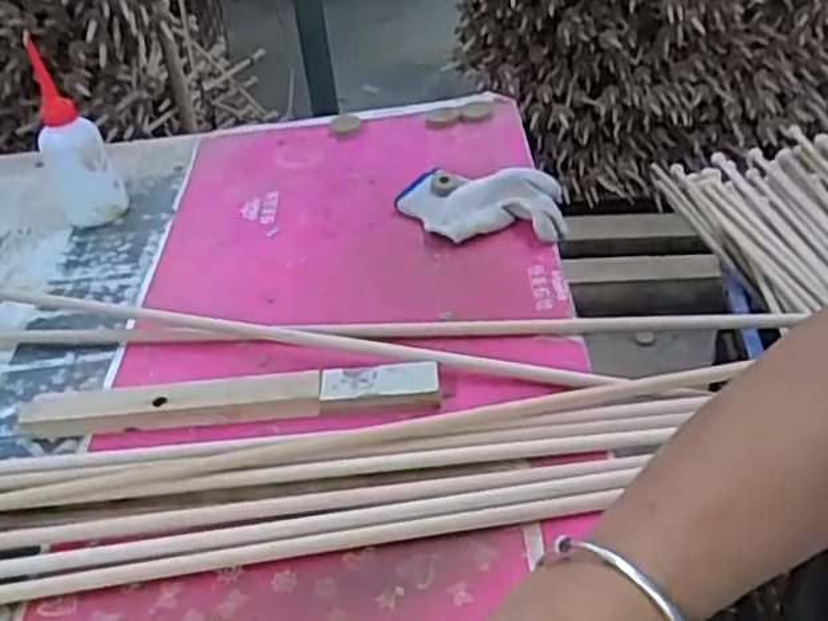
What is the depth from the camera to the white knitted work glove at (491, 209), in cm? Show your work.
Edge pixels: (393, 205), (557, 205)
Physical size across the view ≈ 14.7 cm
Size in pixels = 557 - 393 = 164 px
Focal length ≈ 840 px
Distance from the camera = focal length * physical size / size in pixels = 840 * 14.7 / 164 = 75.3 cm
